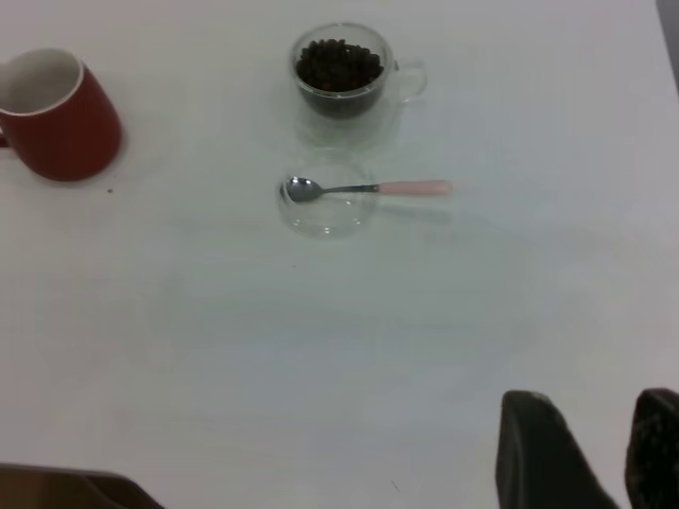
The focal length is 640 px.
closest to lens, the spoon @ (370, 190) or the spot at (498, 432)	the spot at (498, 432)
